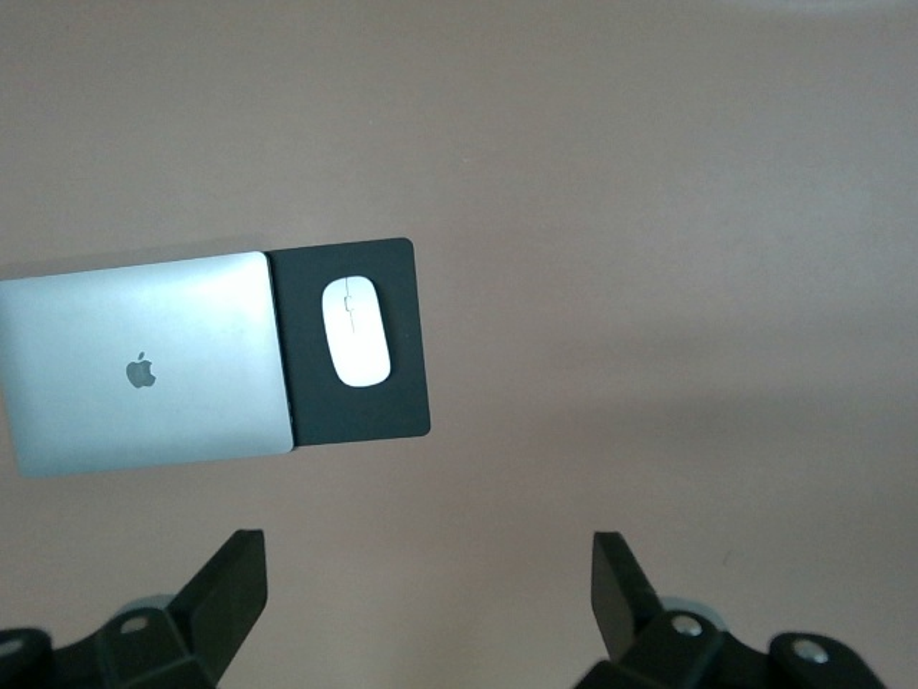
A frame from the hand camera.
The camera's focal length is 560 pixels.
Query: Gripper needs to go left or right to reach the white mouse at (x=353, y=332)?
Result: Aligning the TCP with the white mouse at (x=353, y=332) requires a shift to the left.
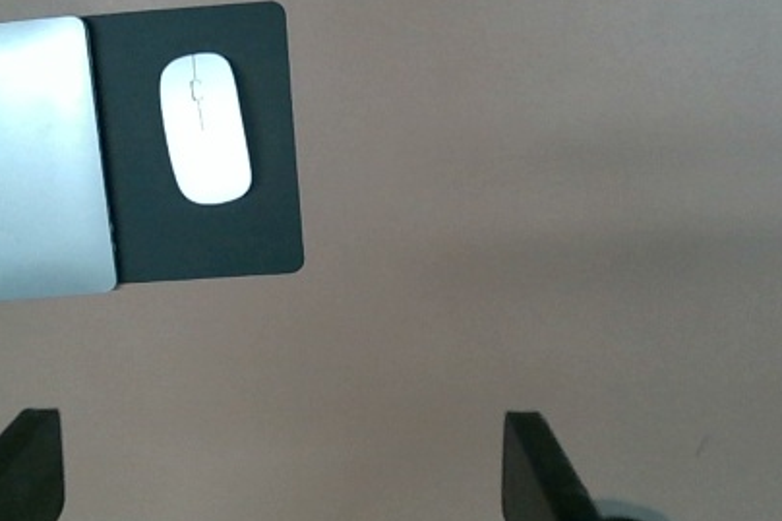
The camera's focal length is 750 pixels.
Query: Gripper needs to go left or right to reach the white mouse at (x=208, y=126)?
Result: Aligning the TCP with the white mouse at (x=208, y=126) requires a shift to the left.
